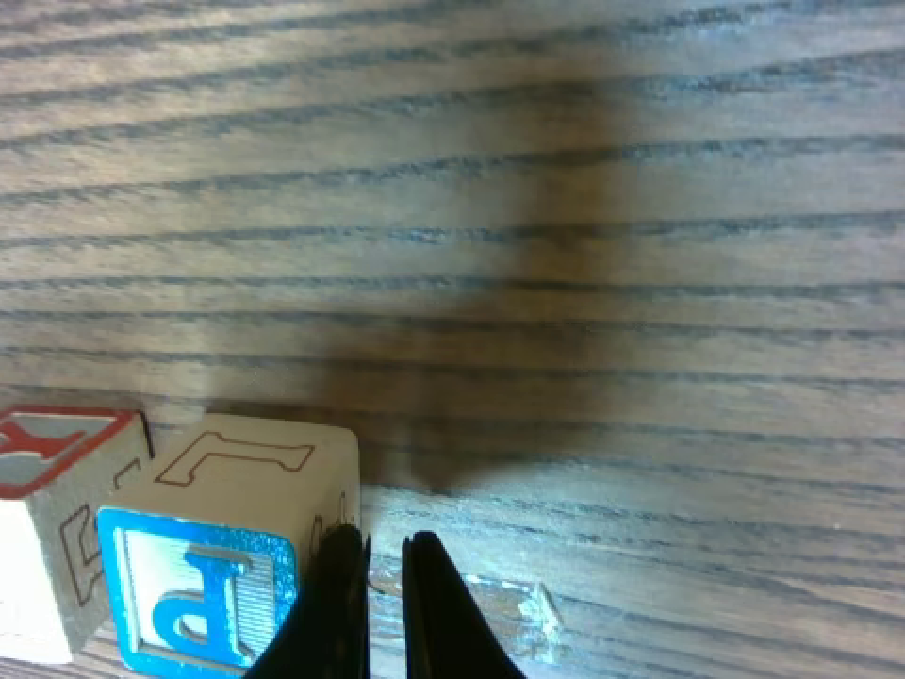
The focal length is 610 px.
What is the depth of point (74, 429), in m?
0.108
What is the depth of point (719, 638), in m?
0.106
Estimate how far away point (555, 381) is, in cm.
9.7
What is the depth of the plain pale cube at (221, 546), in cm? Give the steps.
Physical span ≈ 3.0 cm
Endpoints: (102, 546), (315, 546)
Apparent span = 315 − 102 = 213 px
Distance = focal length × physical span ÷ apparent span = 610 × 3.0 ÷ 213 = 8.6 cm
